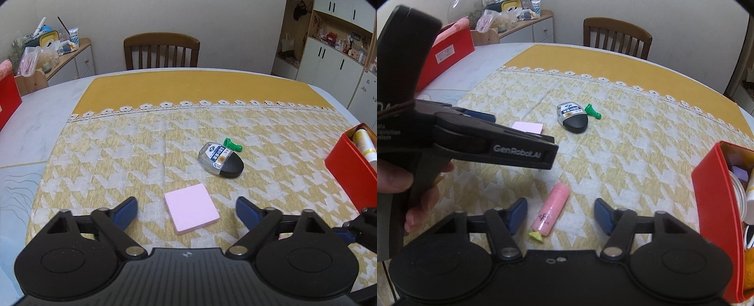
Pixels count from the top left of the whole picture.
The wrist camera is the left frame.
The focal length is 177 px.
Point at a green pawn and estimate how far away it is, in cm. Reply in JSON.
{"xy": [233, 145], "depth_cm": 22.2}
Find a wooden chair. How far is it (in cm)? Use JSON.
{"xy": [162, 39], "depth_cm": 81.1}
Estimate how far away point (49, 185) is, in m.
0.17
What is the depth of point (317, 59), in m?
1.59
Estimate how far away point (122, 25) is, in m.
0.75
